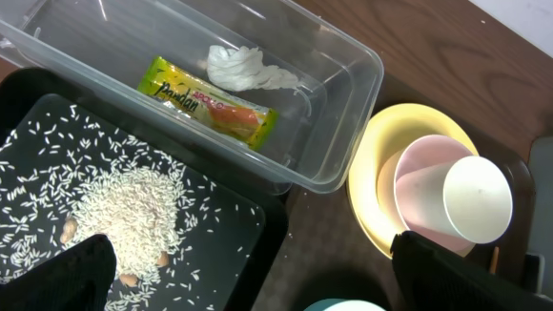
<question>how far left or right do the fingers have to go to be in line with the white cup
Use inches. Round it. Return JSON. Count right as positive.</question>
<answer>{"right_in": 7}</answer>
<question>Looking down the gripper's axis, how far ahead of the tips is the black tray at (6,114)? Use inches. Round it. Return JSON.</question>
<answer>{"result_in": 7}</answer>
<question>How far off is the yellow-green snack wrapper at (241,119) from the hand's fingertips? Use inches. Round it. Return JSON.</question>
<answer>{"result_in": 9}</answer>
<question>can u tell if the black tray at (6,114) is left or right of gripper
Return JSON.</question>
<answer>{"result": "left"}</answer>
<question>What forward distance along the approach axis separates the fingertips from the white cup? Use inches. Round it. Return JSON.</question>
<answer>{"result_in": 6}</answer>
